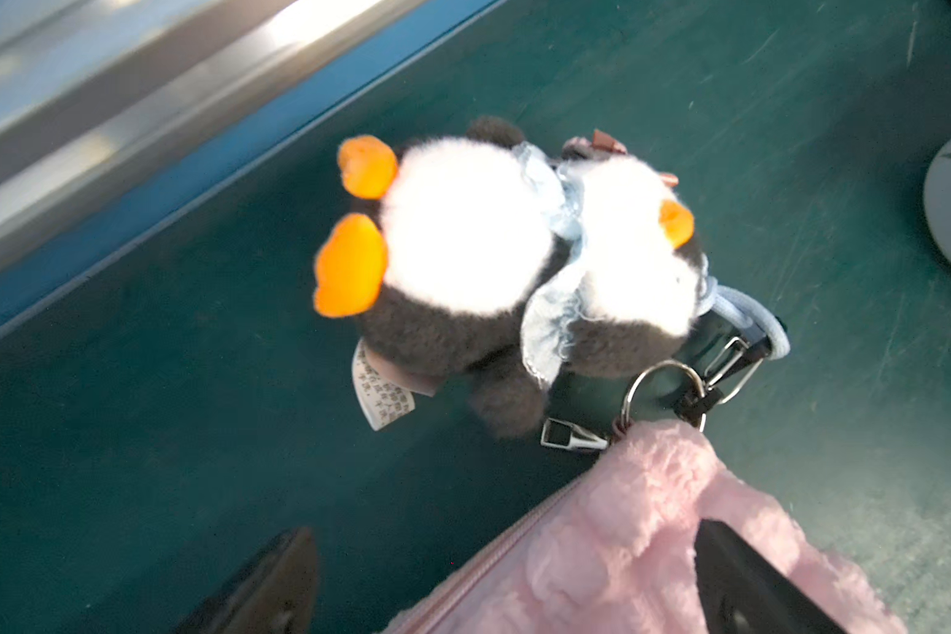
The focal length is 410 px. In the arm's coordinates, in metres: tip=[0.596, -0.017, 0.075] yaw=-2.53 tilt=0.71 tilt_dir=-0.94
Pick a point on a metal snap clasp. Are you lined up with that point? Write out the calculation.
Metal snap clasp: pixel (735, 365)
Where the gripper would land, going straight down: (509, 479)
Error right in the picture ≈ 0.086 m
Error up in the picture ≈ 0.037 m
Picture right, in the arm's axes = (cos(yaw), sin(yaw)) = (cos(-2.53), sin(-2.53)) = (-0.819, -0.574)
Picture up, in the arm's axes = (-sin(yaw), cos(yaw)) = (0.574, -0.819)
Move = error right × picture right + error up × picture up = 0.086 × (-0.819, -0.574) + 0.037 × (0.574, -0.819) = (-0.049, -0.080) m
Target = tip + move = (0.596, -0.017) + (-0.049, -0.080) = (0.547, -0.097) m
Distance to move = √((-0.049)² + (-0.080)²) = 0.094 m
Lined up (within 0.02 m)? 0.094 ≥ 0.02, so no
